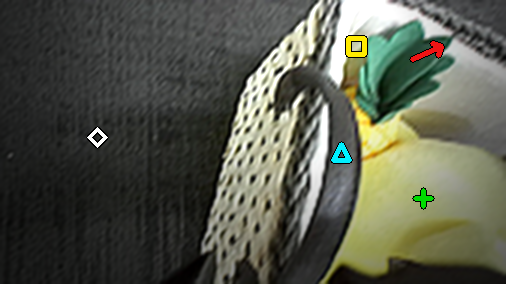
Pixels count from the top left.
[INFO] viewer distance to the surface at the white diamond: 10.7 inches
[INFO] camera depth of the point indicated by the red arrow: 6.8 inches
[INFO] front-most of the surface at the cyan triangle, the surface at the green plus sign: the surface at the cyan triangle
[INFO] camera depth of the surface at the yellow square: 7.9 inches
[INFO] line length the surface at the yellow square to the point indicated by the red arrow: 2.1 inches
